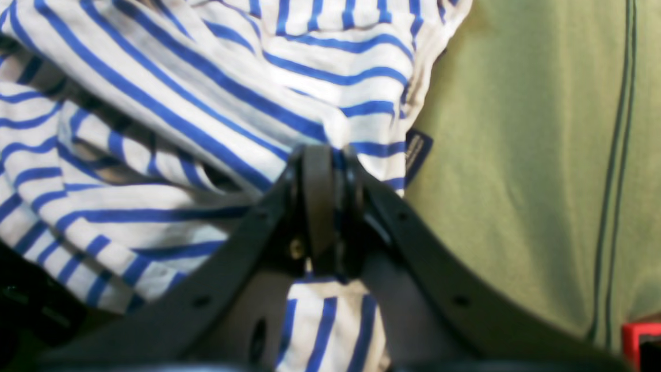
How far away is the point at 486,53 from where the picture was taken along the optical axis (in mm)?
192

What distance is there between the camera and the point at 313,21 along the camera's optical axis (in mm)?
177

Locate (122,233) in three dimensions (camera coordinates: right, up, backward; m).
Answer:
(-0.090, -0.021, -0.137)

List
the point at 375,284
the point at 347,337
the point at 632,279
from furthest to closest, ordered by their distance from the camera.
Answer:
the point at 632,279, the point at 347,337, the point at 375,284

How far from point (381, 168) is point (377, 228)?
68 millimetres

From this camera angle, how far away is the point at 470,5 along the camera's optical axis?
18.9cm

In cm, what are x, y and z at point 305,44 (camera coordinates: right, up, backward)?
(-1.4, 7.8, -17.6)

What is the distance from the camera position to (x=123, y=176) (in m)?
0.151

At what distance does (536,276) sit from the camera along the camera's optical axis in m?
0.161

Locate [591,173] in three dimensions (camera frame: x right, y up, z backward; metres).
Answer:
(0.147, 0.007, -0.175)

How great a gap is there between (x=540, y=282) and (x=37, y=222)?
25.4cm

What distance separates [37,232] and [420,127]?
0.204 metres

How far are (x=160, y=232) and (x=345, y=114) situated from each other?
4.00 inches

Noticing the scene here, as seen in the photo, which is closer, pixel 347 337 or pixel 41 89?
pixel 347 337

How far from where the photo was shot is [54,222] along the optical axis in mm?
136

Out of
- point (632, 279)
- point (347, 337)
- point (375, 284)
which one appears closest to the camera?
point (375, 284)

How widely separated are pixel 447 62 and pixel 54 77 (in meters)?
0.214

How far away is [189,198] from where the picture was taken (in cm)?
13.6

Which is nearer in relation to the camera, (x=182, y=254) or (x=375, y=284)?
(x=375, y=284)

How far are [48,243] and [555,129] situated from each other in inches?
10.79

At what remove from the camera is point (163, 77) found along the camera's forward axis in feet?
0.462

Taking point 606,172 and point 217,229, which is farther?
point 606,172

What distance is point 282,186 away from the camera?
0.096 m
